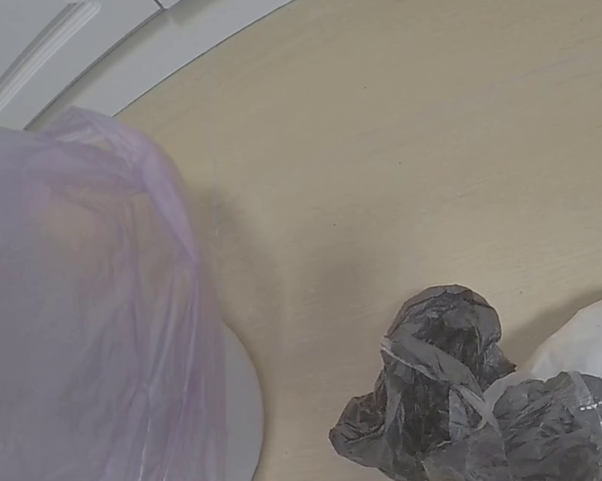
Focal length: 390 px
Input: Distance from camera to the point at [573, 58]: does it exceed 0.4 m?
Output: No
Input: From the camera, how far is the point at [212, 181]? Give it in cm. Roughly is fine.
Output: Around 38 cm
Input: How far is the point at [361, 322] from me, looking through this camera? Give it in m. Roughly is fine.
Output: Around 0.25 m
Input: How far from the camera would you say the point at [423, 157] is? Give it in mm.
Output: Around 282 mm
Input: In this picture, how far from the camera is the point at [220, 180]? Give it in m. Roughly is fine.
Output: Around 0.37 m
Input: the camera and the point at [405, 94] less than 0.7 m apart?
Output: Yes
